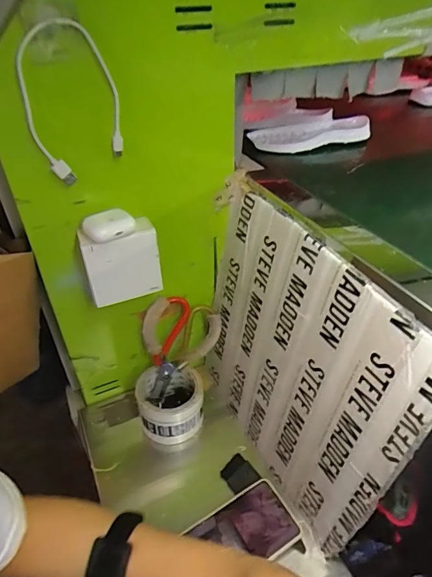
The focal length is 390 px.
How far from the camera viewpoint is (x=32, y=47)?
1.133 feet

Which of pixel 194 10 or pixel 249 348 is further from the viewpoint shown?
pixel 249 348

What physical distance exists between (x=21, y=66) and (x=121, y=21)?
0.401ft

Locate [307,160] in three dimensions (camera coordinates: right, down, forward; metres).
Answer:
(0.138, -0.195, 0.600)

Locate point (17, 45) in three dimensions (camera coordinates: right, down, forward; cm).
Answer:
(-17.1, -20.9, 34.0)

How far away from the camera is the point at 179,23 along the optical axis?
39.8cm

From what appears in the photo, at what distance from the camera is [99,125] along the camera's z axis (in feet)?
1.343

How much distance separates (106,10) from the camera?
397 mm

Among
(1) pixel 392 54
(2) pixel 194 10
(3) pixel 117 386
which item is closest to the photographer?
(2) pixel 194 10

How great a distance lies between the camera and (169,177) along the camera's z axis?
18.33 inches

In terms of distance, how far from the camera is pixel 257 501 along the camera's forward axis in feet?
1.643

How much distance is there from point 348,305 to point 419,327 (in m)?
0.073

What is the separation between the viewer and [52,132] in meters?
0.421

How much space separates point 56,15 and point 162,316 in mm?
368

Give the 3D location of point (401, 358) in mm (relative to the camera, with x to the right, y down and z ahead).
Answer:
(152, 57, 323)

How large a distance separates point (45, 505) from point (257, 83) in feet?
1.719

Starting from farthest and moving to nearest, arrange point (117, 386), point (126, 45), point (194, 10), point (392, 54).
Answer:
point (117, 386) → point (392, 54) → point (126, 45) → point (194, 10)

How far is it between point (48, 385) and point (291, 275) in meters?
0.471

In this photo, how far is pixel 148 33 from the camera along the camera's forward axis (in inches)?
17.22

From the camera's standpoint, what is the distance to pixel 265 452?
559mm

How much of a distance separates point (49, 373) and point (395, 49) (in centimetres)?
70.9
